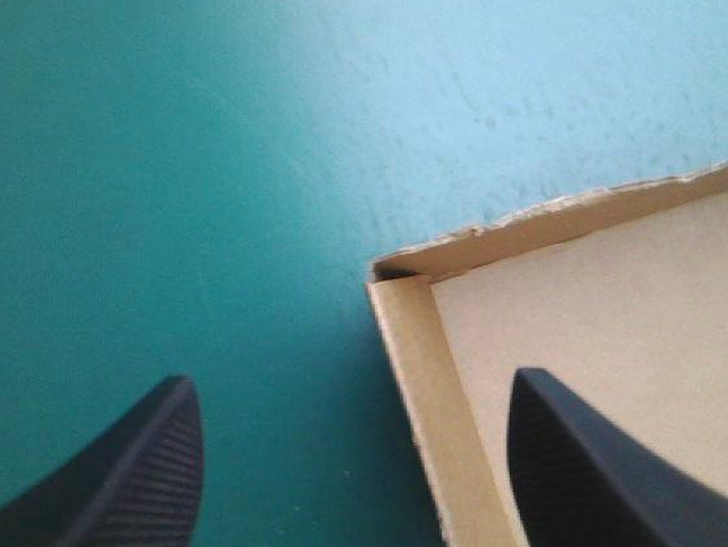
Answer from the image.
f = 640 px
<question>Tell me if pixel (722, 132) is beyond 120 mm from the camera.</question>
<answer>yes</answer>
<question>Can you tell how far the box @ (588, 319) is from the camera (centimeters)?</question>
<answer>Looks like 28.6 cm.</answer>
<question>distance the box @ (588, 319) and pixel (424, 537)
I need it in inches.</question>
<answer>Roughly 4.8 in in a straight line.</answer>
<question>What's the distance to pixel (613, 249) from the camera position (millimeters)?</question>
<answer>I'd estimate 287 mm.</answer>
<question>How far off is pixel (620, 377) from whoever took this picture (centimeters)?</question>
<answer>It's about 28.3 cm away.</answer>
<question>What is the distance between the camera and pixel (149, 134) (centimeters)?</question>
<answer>That's 31.8 cm.</answer>
